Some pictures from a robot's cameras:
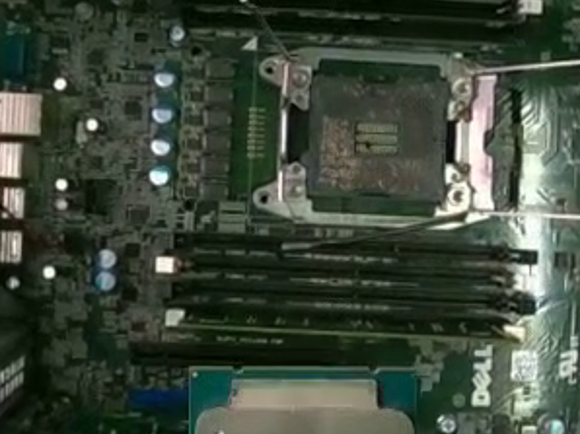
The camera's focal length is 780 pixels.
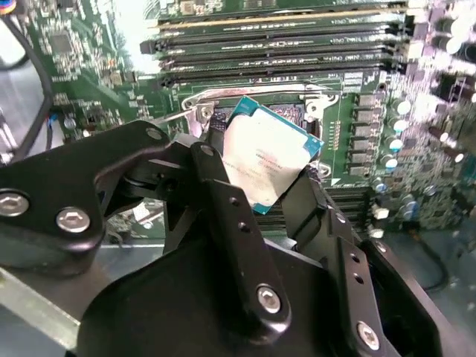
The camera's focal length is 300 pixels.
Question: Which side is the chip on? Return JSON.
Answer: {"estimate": "left"}

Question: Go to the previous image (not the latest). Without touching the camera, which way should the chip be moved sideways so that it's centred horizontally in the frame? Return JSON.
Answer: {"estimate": "left"}

